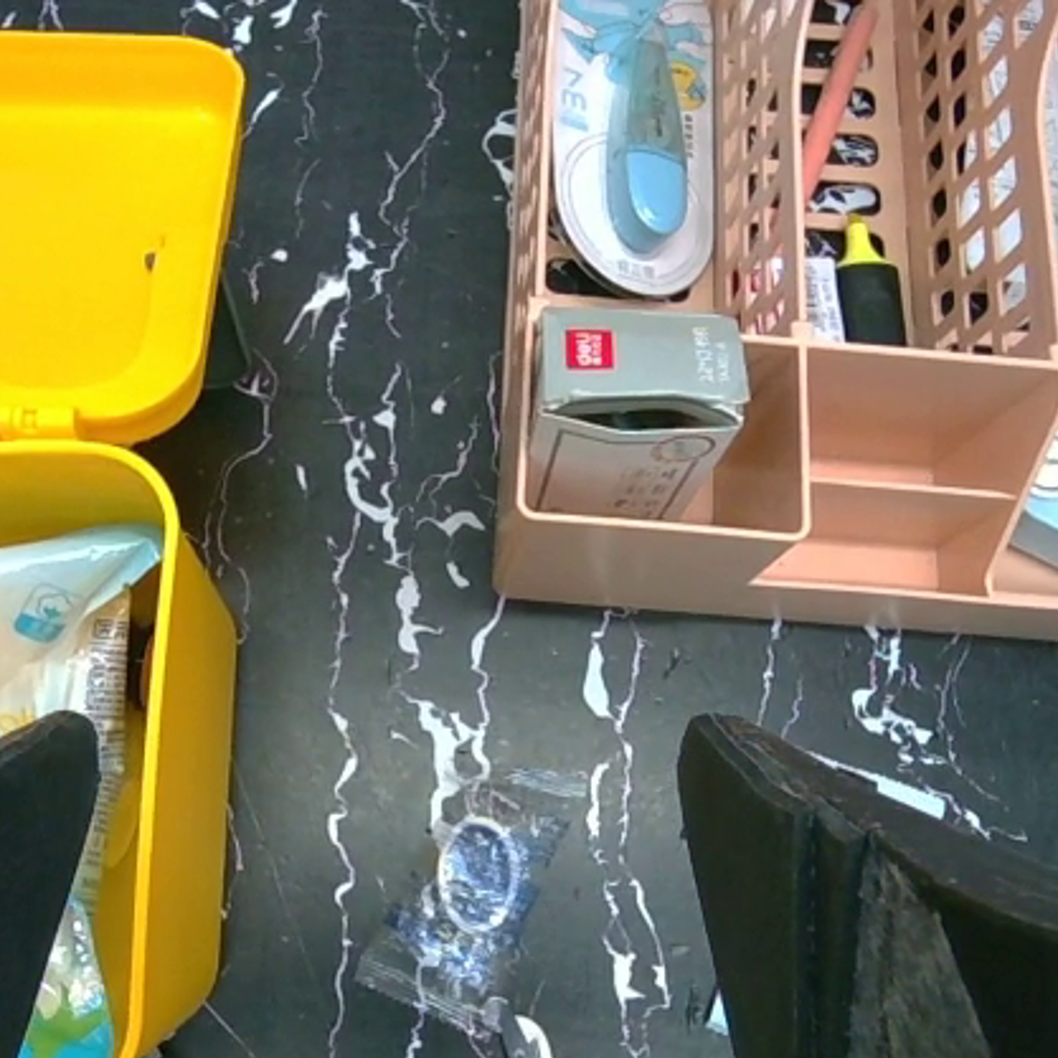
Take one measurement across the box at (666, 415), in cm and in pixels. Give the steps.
Real size ≈ 5.4 cm
Endpoints: (536, 405), (741, 422)
Size in pixels = sqrt((741 - 536)^2 + (422 - 405)^2) = 206 px
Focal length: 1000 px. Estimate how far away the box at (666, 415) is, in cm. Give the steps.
Distance = focal length * real size / size in pixels = 1000 * 5.4 / 206 = 26.2 cm
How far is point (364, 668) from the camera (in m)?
0.36
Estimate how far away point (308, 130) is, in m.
0.41
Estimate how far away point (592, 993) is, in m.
0.34
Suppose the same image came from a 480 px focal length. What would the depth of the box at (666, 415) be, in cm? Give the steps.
Distance = focal length * real size / size in pixels = 480 * 5.4 / 206 = 12.6 cm
